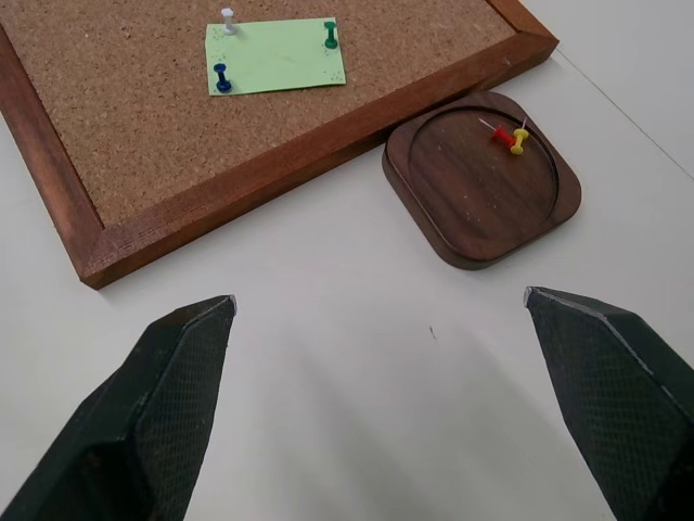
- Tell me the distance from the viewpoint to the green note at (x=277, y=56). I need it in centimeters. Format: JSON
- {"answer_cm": 23.6}
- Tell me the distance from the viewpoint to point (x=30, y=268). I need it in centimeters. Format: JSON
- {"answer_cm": 19.1}
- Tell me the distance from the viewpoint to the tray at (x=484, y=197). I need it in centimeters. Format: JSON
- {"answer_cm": 21.7}
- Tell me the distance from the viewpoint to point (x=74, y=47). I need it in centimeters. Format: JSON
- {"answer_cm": 22.7}
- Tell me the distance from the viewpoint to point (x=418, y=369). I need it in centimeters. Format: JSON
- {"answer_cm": 18.9}
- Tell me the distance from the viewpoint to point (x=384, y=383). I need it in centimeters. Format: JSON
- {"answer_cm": 18.6}
